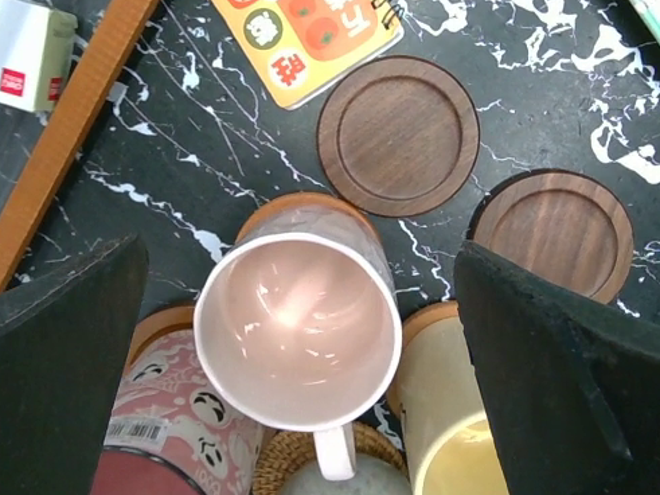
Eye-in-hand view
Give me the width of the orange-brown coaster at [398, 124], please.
88 millimetres

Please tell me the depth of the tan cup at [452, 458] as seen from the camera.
263 millimetres

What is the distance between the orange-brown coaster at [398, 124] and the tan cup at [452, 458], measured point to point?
174 millimetres

